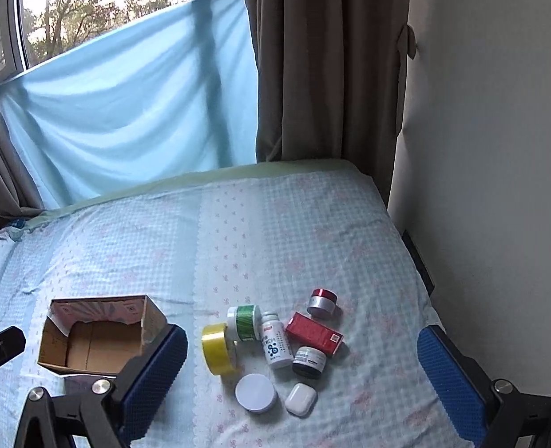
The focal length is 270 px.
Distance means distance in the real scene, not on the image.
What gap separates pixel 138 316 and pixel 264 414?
0.328m

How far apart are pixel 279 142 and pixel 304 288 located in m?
0.521

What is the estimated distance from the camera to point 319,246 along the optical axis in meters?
0.624

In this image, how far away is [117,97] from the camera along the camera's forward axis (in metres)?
0.847

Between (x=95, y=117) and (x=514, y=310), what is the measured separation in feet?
4.770

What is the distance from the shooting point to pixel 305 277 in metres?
0.572

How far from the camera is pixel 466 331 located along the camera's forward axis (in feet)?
1.724

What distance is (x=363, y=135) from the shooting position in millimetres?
866

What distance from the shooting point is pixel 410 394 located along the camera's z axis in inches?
14.31

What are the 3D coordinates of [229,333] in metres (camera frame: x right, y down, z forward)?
(-0.085, 0.192, 0.455)

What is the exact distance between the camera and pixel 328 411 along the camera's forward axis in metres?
0.370

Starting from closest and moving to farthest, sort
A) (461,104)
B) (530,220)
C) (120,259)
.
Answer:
(530,220)
(461,104)
(120,259)

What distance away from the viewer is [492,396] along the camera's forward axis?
51mm

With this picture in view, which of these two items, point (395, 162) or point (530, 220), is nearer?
point (530, 220)

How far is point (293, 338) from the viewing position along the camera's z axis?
469 mm

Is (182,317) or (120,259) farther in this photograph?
(120,259)

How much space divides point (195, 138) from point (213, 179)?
300 mm

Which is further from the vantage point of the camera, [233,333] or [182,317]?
[182,317]

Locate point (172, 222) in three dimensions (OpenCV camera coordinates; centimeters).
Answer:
(-29.4, -0.8, 73.8)

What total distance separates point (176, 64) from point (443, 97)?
0.855m

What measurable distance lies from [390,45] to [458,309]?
2.454 feet

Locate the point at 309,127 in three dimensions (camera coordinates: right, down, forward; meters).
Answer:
(0.104, -0.308, 0.831)

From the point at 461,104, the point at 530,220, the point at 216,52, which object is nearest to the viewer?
the point at 530,220
